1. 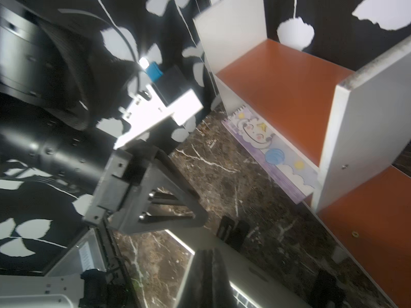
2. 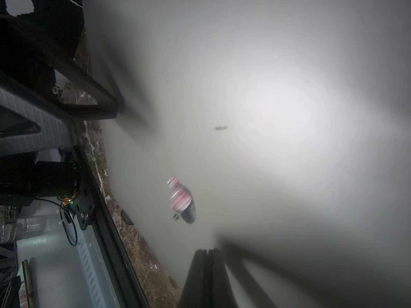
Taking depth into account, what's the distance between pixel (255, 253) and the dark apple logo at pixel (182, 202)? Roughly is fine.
56mm.
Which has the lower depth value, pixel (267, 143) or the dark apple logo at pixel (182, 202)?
Pixel (267, 143).
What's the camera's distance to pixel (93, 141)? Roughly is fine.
341mm.
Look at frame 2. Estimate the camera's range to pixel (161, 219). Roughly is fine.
147mm.
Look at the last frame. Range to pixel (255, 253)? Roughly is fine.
88mm.
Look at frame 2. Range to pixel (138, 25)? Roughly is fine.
105mm.
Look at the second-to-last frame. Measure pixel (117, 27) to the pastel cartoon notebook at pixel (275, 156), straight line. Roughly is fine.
505mm.
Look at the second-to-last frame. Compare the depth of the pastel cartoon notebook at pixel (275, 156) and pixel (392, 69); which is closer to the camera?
Pixel (392, 69).
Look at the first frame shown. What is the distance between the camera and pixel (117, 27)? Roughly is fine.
461mm.
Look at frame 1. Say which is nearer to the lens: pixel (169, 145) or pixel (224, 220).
Pixel (224, 220).
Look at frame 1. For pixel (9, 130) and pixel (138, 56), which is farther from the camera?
Pixel (138, 56).
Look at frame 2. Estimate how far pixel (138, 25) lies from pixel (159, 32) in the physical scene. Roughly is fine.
21mm.
